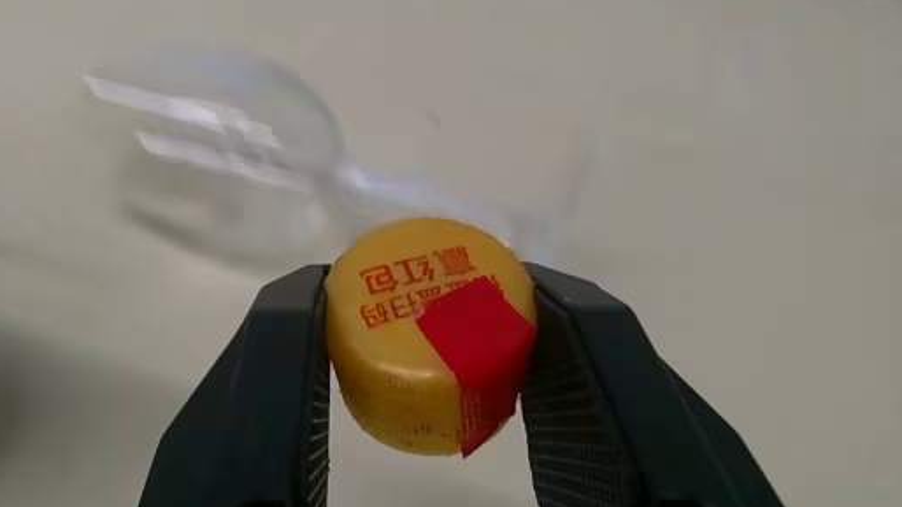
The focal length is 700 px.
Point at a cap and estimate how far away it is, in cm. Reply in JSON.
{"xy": [430, 357], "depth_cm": 7.8}
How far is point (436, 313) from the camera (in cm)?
8.2
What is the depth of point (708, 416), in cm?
6.5
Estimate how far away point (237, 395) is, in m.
0.067
